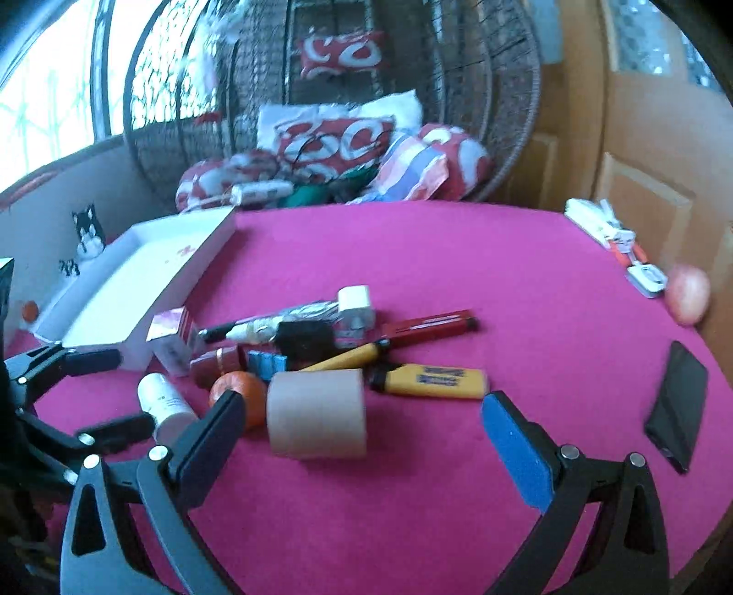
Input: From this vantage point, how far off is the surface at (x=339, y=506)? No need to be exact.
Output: Its depth is about 13 centimetres.
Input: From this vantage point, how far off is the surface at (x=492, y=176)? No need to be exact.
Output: Its depth is about 45 centimetres.
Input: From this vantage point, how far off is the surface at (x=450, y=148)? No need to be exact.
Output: Its depth is about 42 centimetres.
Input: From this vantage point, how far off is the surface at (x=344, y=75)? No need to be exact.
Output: Its depth is about 78 centimetres.
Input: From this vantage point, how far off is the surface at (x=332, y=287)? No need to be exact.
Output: Its depth is about 29 centimetres.
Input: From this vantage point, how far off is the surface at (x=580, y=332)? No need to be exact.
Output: Its depth is about 21 centimetres.
